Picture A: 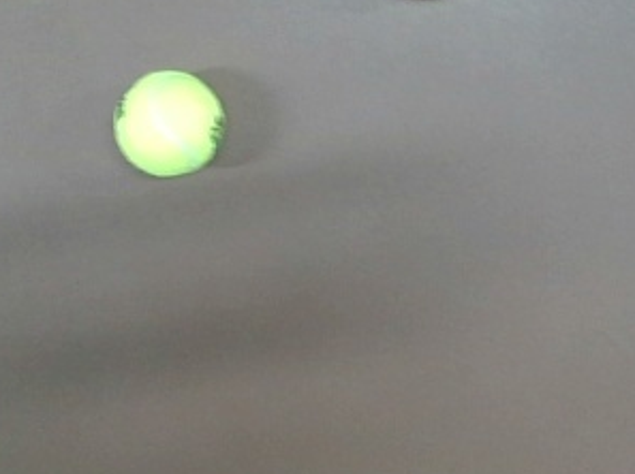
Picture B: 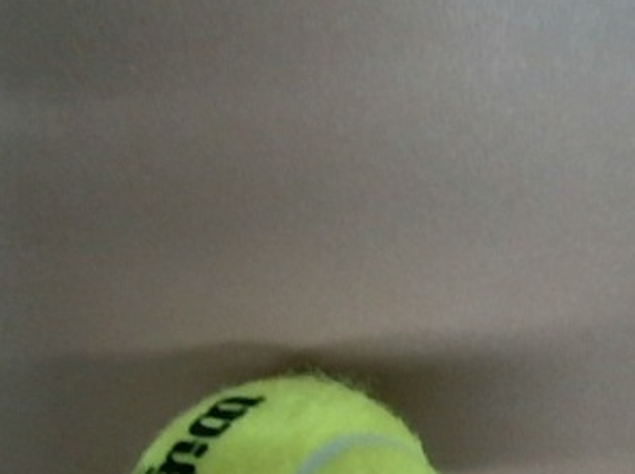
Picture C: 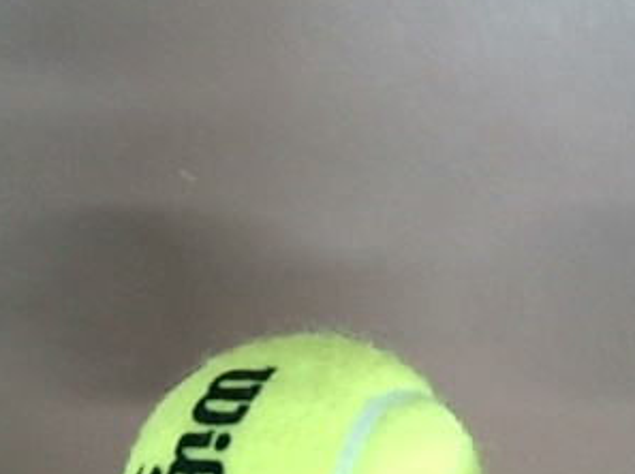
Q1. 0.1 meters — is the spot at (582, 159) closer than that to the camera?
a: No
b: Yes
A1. a

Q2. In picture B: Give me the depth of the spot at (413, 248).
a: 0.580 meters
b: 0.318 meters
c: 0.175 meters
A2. c

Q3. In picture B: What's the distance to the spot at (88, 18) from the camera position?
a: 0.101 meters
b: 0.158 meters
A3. b

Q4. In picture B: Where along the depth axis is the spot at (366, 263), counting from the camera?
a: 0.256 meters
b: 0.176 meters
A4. b

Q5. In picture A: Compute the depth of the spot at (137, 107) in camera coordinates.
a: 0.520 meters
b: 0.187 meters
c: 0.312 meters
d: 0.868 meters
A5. a

